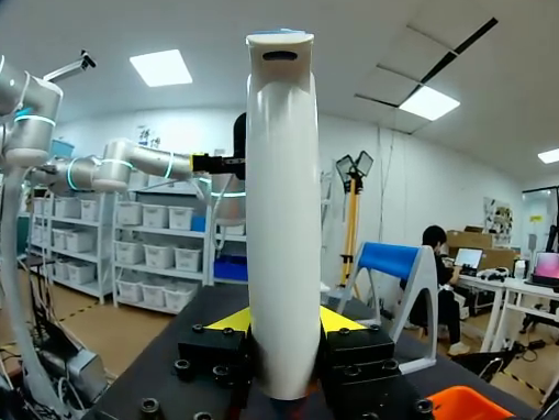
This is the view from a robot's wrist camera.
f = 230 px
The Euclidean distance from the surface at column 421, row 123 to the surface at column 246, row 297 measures 10.4 ft.
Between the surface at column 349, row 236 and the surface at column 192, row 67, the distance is 8.0 ft.
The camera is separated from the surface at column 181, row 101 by 8.9 ft.
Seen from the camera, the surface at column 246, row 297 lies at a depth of 3.0 ft.
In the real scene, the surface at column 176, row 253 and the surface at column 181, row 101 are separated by 6.6 ft, point to point.
